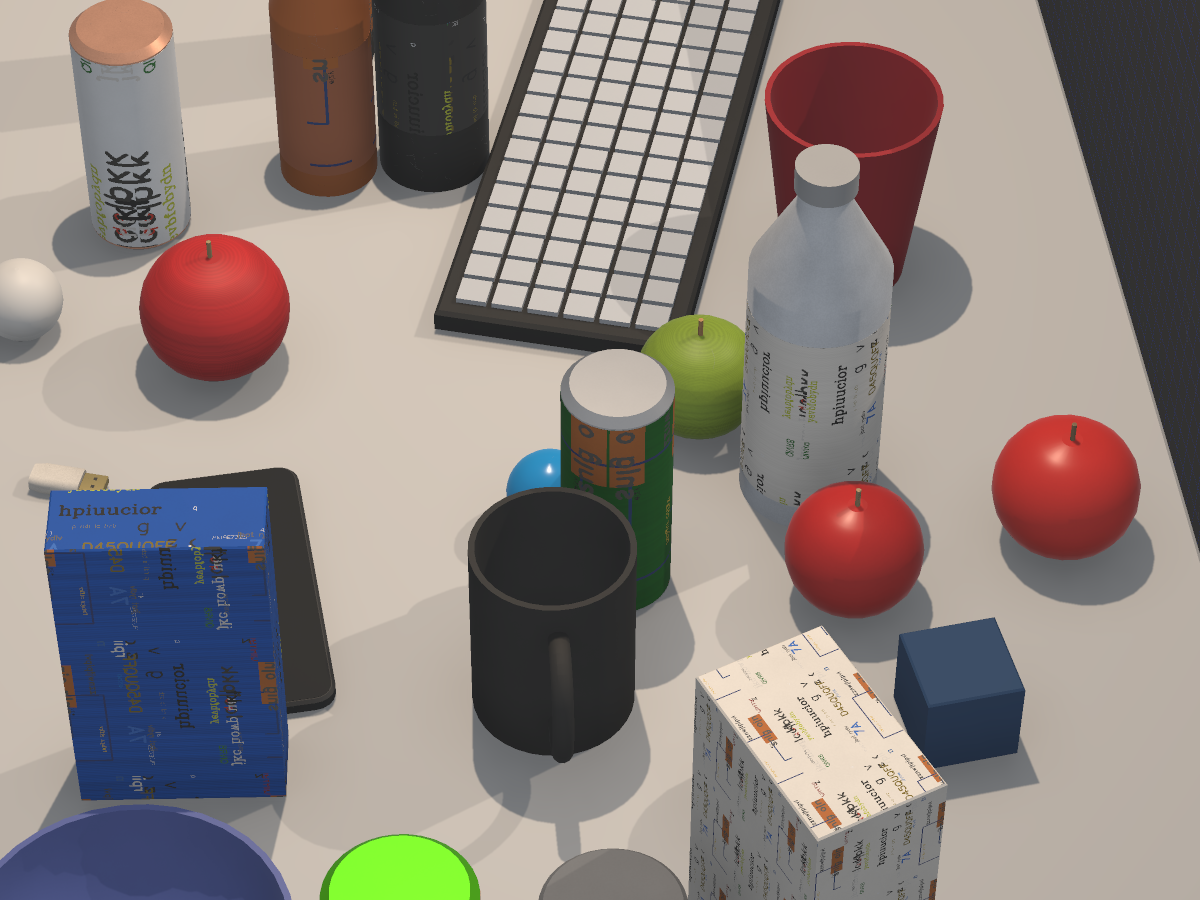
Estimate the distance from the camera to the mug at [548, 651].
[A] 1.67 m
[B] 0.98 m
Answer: A
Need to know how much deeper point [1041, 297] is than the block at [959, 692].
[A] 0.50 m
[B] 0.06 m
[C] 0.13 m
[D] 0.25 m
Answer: D
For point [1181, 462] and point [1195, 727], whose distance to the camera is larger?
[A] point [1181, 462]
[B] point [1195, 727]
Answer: A
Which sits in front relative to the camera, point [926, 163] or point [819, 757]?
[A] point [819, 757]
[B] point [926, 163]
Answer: A
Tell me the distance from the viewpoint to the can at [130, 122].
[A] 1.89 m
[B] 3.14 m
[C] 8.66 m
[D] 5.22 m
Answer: A
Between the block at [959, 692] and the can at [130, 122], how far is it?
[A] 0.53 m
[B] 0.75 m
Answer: A
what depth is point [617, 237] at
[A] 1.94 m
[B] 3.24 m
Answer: A
